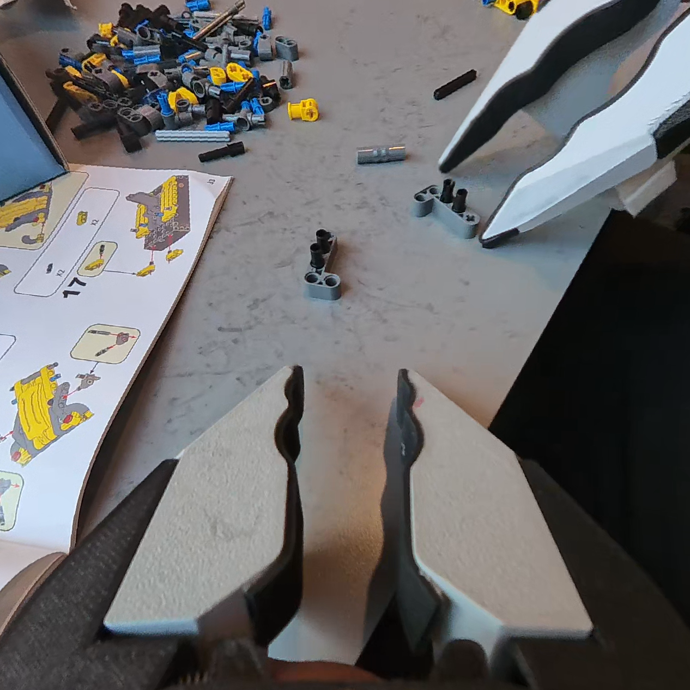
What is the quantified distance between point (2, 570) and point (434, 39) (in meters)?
0.346

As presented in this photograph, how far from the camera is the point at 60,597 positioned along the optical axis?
6.2 centimetres

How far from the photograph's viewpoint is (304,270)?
0.199 meters

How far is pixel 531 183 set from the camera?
0.590 ft

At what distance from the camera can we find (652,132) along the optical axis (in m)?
0.156

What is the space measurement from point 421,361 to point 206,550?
116 millimetres

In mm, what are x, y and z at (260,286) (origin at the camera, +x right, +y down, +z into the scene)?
(-36, -22, 195)

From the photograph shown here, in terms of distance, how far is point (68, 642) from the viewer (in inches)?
2.19

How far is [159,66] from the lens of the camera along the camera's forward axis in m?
0.287

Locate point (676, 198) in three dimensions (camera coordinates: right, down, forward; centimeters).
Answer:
(87.4, -36.7, 121.4)

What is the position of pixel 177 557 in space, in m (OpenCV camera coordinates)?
(-0.028, 0.036, 0.068)

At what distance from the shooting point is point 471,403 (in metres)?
0.158

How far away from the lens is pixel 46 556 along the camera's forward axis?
12.2 centimetres

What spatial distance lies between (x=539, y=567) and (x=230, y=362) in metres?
0.134

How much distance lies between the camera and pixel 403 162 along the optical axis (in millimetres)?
239
